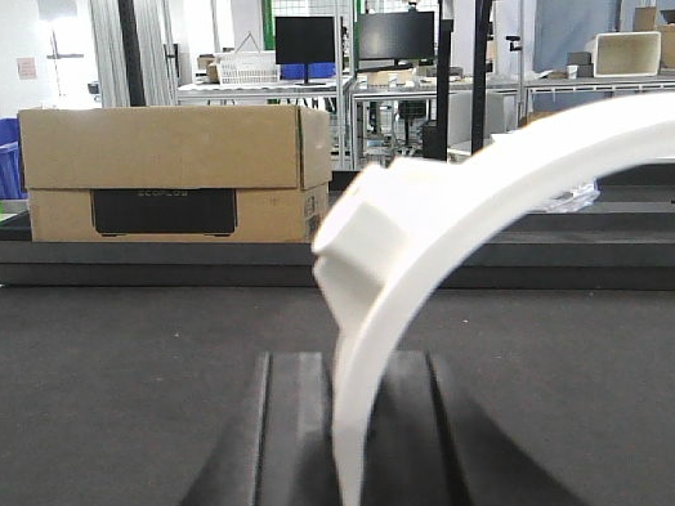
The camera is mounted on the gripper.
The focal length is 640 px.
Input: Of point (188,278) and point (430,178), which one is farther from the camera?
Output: Point (188,278).
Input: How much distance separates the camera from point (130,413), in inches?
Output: 28.1 in.
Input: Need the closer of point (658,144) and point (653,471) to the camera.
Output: Point (658,144).
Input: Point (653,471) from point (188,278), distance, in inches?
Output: 27.8 in.
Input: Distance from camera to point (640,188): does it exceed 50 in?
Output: Yes.
